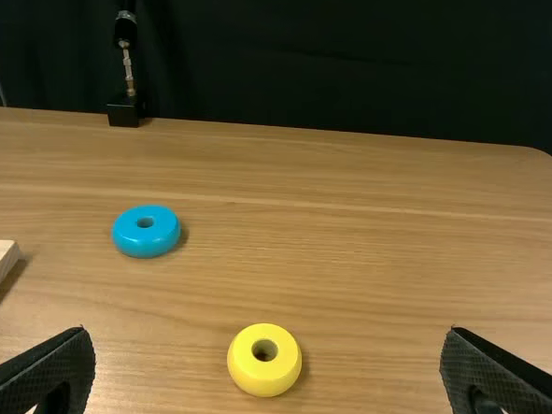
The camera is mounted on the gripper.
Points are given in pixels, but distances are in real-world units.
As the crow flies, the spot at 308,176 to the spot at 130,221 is 23.5 cm.
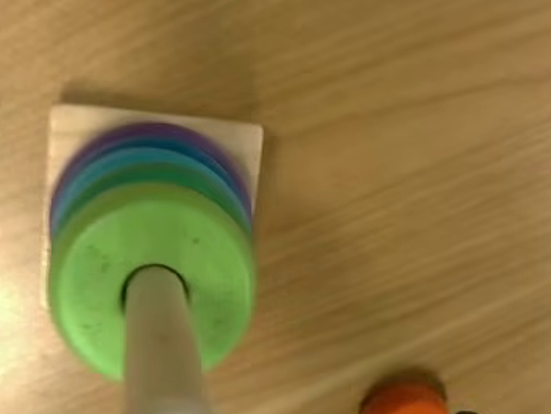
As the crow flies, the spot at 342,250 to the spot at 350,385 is 6.9 cm.
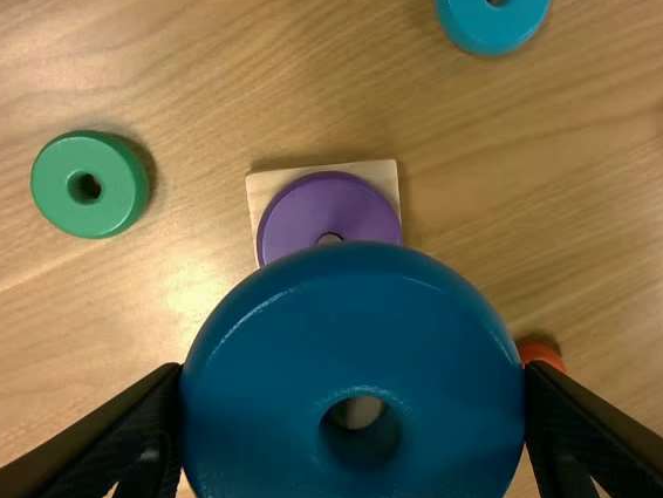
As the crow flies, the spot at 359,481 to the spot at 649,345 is 31.5 cm.
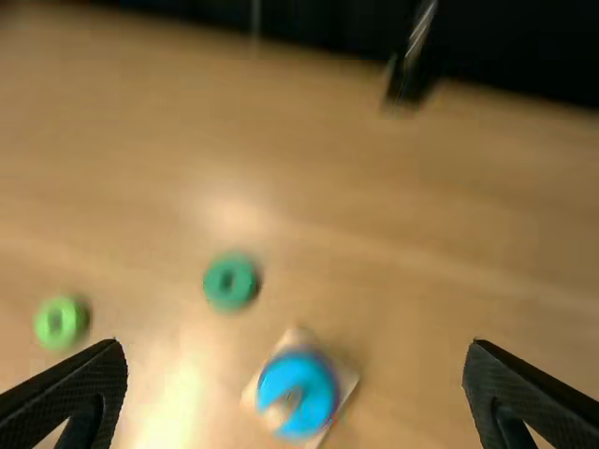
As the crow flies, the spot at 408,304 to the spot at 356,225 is 10.8 cm.
